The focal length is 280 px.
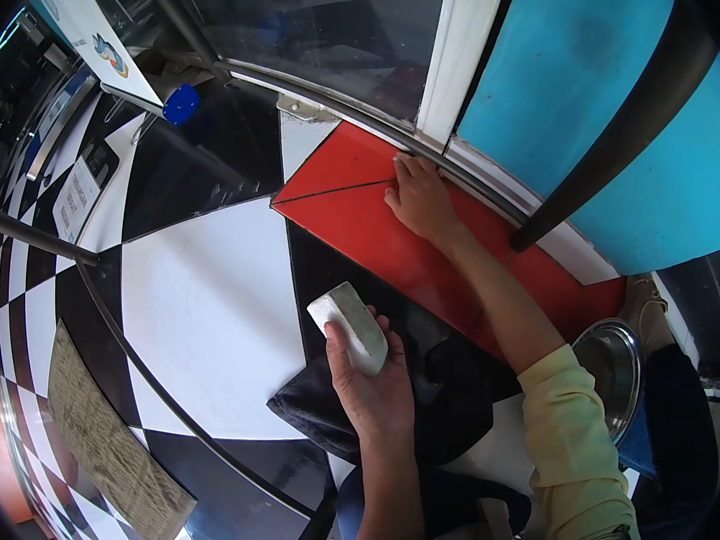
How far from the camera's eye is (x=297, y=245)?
1.385ft

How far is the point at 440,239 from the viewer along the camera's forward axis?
0.345m

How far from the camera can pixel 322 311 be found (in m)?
0.259

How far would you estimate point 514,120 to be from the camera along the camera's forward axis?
23.4cm

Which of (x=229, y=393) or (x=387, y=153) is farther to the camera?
(x=387, y=153)

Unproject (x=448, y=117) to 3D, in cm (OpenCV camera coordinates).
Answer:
(11.3, -19.4, 30.3)

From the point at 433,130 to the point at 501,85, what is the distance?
14.5cm

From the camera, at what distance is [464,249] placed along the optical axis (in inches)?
12.79

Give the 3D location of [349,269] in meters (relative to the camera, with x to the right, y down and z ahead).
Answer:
(-0.015, -0.001, 0.415)

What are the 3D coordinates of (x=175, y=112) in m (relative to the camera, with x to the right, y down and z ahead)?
(-0.405, -0.348, 0.439)

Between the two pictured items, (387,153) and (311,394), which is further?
(387,153)

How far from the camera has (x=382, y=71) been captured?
1.471 ft

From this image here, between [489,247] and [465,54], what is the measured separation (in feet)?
1.005

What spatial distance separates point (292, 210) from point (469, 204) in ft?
0.963

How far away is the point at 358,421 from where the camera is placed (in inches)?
8.96

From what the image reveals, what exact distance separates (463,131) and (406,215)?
14.2cm

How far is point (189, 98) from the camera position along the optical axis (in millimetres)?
446

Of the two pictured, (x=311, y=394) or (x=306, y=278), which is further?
(x=306, y=278)

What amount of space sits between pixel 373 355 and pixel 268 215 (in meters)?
0.296

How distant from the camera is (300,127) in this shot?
0.459 meters

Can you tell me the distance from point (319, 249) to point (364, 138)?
21.7 centimetres
